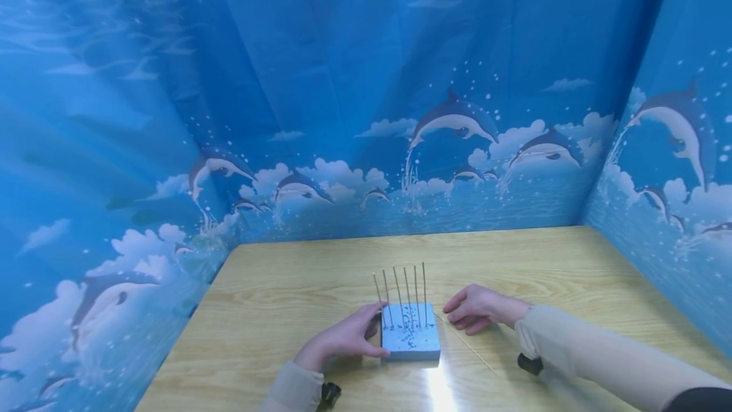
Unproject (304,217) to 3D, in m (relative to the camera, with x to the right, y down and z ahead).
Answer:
(-0.167, 0.033, 0.729)

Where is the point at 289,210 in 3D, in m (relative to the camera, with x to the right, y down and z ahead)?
(-0.204, 0.010, 0.719)

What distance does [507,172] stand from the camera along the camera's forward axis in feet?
2.131

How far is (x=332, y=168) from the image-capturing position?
0.636 metres

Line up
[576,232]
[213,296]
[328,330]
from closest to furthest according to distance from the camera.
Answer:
1. [328,330]
2. [213,296]
3. [576,232]

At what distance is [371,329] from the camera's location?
1.786 ft

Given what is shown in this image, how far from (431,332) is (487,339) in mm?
117

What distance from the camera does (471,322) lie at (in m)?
0.524

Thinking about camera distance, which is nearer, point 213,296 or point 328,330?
point 328,330

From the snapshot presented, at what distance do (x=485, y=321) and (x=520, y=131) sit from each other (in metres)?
0.445

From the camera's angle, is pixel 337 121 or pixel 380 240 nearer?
pixel 337 121

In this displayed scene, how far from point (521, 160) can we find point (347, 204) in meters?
0.431

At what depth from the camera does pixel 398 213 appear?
2.354ft

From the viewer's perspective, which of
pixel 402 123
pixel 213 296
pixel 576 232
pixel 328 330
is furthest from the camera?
pixel 576 232

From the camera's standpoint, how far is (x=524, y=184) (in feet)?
2.175

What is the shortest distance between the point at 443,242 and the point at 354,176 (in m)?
0.310

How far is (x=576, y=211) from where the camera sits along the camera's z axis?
722 mm

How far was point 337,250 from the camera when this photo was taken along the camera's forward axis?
752mm

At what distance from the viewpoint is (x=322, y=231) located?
0.766 metres

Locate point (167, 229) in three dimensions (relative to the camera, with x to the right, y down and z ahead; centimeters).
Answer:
(-43.2, 5.4, 58.9)

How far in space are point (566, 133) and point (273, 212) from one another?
2.388 feet

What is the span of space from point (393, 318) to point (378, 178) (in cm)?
34.4

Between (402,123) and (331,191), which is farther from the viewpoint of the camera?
(331,191)
